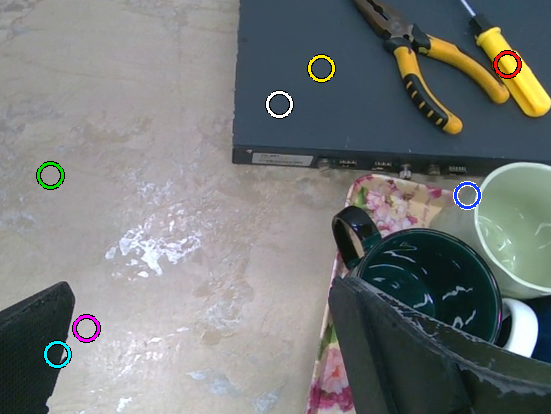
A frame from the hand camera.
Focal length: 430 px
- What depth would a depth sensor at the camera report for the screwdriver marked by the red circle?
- 370 mm
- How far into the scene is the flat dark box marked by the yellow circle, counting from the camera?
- 368 mm
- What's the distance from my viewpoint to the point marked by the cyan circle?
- 125 mm
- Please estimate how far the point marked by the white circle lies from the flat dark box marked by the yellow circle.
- 50 mm
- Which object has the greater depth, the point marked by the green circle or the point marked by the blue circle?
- the point marked by the green circle
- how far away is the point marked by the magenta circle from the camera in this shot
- 325 mm
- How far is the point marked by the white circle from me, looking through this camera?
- 354 mm
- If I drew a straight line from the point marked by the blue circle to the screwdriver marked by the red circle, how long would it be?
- 136 mm
